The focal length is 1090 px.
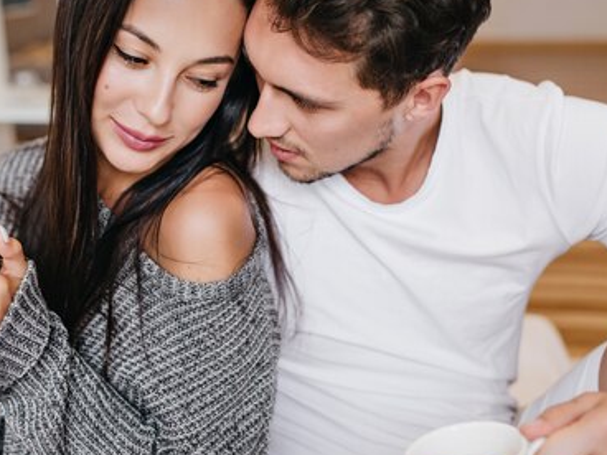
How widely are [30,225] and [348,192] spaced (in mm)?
377

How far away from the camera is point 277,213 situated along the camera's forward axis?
50.3 inches

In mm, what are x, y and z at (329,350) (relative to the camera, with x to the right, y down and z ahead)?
(31, 149, 1323)

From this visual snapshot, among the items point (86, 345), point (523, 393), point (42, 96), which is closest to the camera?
point (86, 345)

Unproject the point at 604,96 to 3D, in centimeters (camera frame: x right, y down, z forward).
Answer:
(148, -65, 543)

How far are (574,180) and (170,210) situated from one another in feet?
1.53

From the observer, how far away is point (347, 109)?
3.97ft

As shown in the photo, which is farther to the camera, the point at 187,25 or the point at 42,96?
the point at 42,96

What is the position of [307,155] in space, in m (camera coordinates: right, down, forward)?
(0.00, -0.08, 1.22)

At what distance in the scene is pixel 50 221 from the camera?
4.04ft

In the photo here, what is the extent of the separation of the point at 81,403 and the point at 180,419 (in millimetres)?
104

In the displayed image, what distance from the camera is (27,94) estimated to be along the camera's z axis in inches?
128

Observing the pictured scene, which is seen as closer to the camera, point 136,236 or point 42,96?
point 136,236

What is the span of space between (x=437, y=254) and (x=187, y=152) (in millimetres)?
320

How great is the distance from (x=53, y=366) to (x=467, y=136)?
1.83ft

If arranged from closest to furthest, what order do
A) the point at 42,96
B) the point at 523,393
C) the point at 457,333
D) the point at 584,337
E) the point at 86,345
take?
the point at 86,345 < the point at 457,333 < the point at 523,393 < the point at 584,337 < the point at 42,96

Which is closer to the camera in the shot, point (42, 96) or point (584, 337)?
point (584, 337)

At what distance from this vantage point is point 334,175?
1284 mm

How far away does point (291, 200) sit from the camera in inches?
50.5

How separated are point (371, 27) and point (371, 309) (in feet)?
1.14

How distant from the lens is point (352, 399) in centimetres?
132

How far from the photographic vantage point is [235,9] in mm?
1195

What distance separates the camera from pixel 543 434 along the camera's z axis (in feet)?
2.66
